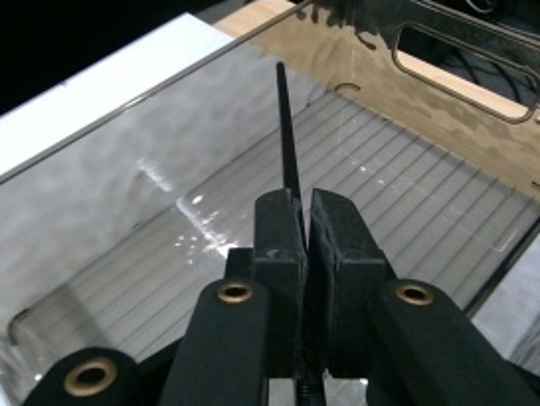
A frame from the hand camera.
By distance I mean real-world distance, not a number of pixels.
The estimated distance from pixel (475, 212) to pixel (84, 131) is 7.8 in.
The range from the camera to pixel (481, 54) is 8.6 in.
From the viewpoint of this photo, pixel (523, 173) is 9.2 in away.
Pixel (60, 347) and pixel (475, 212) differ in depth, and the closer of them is pixel (60, 347).
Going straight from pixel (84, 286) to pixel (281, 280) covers 6.9 in.
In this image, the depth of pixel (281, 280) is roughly 2.9 in.
